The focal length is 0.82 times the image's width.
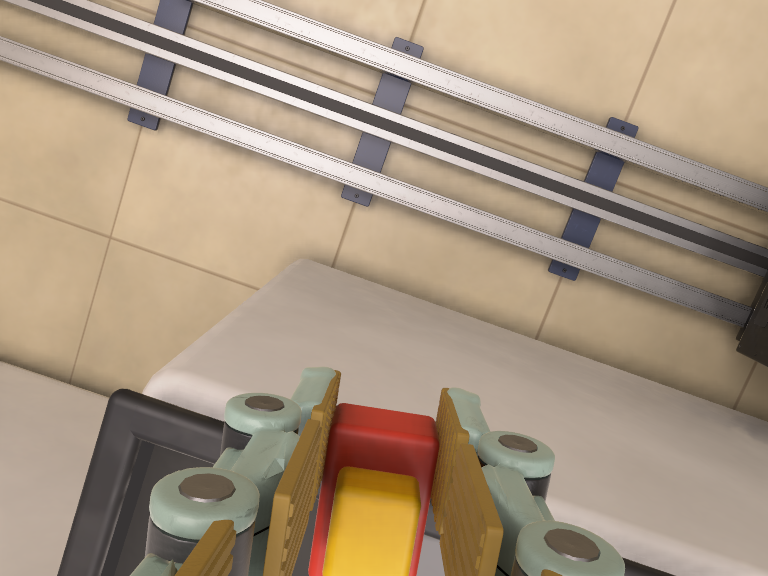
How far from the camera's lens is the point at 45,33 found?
1234mm

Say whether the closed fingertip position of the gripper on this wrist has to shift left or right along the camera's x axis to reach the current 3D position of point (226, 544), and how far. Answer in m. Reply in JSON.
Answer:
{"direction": "left", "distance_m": 0.028}

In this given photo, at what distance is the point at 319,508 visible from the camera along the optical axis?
206 mm

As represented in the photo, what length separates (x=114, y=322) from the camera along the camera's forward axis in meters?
1.329

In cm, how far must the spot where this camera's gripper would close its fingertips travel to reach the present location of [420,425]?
1.8

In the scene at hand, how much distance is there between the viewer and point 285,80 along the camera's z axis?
121.5 cm

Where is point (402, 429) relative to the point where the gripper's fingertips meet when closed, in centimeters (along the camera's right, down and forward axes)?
(0.6, -0.5, 0.6)

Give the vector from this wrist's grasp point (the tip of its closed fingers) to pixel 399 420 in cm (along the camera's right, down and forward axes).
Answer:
(0.5, -0.6, 1.4)

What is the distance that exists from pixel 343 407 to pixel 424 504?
0.041 m

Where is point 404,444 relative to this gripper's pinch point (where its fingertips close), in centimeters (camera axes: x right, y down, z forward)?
(0.7, -0.1, 0.2)

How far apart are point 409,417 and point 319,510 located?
0.139 feet

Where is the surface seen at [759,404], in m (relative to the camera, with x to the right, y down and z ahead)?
(0.794, 0.246, 1.336)

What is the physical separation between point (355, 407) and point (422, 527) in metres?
0.045

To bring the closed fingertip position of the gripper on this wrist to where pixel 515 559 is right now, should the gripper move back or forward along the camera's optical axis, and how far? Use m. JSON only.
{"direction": "back", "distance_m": 0.070}

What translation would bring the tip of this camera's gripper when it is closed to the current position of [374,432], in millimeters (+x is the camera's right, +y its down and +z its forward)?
(-3, -5, 2)

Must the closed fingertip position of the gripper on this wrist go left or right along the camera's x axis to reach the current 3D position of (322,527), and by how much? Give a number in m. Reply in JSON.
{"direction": "left", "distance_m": 0.020}

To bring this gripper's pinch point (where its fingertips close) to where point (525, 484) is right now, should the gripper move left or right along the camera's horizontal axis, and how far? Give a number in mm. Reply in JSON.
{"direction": "right", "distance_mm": 36}

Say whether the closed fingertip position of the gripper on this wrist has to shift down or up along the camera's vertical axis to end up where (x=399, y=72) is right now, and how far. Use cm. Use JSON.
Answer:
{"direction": "up", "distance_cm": 45.9}

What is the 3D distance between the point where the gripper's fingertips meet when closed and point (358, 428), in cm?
1.0

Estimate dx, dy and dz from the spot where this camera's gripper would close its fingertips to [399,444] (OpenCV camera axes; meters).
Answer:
(0.005, -0.001, 0.002)
